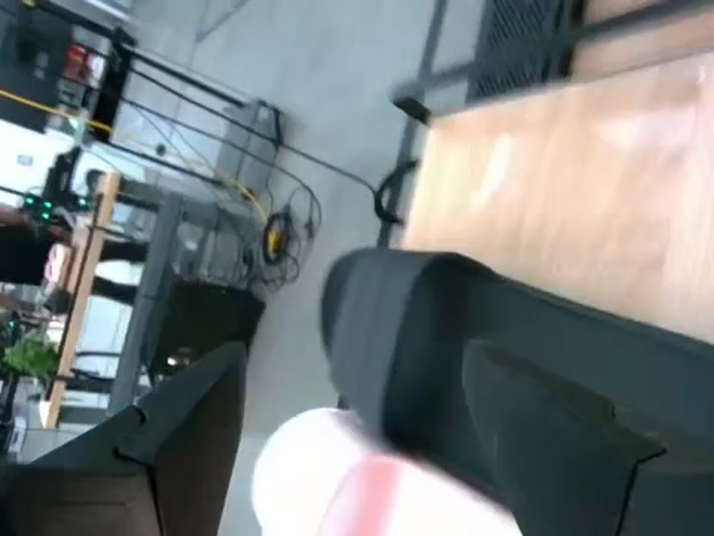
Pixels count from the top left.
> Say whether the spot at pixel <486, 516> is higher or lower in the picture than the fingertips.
Lower.
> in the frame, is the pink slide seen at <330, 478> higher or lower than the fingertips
Lower.
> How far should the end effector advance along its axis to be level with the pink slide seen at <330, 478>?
Approx. 8.3 centimetres.
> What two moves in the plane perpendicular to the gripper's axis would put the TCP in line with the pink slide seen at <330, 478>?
Right by 0.1 centimetres; down by 11.2 centimetres.
